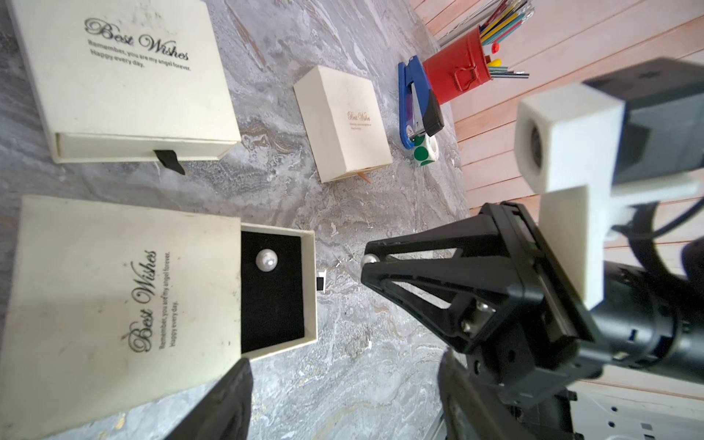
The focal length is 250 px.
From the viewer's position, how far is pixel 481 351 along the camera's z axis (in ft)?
0.464

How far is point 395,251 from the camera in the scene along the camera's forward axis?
16.1cm

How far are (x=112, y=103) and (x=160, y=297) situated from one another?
0.081m

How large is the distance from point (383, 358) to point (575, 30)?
2.511 feet

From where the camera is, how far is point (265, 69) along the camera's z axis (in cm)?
21.6

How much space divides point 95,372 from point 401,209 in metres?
0.327

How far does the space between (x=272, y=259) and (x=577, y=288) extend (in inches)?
6.31

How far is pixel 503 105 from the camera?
0.640 meters

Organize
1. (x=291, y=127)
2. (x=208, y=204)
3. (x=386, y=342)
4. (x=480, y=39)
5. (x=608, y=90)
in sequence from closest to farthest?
(x=608, y=90) < (x=208, y=204) < (x=291, y=127) < (x=386, y=342) < (x=480, y=39)

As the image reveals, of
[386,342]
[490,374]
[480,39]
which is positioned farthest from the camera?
[480,39]

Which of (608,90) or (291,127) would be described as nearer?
(608,90)

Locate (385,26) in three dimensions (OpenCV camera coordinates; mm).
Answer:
(67, -314, 416)

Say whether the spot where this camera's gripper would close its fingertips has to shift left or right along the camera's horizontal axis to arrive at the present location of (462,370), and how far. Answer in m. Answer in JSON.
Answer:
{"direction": "right", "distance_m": 0.039}

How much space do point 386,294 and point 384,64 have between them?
1.197 feet

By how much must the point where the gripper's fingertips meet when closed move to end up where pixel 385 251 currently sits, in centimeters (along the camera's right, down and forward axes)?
(2.7, -3.4, 6.8)

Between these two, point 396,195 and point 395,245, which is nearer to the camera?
point 395,245

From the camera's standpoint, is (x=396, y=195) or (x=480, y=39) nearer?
(x=396, y=195)

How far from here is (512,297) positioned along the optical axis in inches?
4.61

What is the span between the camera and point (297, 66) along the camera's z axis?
0.245 m

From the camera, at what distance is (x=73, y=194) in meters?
0.118

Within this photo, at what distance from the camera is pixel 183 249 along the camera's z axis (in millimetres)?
118

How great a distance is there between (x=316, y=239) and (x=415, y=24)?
0.546 m

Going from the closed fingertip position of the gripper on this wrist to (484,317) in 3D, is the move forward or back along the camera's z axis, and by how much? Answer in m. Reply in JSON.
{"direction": "forward", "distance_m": 0.037}

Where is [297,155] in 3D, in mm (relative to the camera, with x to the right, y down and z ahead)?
(-44, -60, 227)

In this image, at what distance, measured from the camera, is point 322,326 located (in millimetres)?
218

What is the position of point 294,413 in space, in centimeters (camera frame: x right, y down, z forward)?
(-3.8, 13.3, 18.5)

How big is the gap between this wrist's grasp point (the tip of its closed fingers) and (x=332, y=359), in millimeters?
140
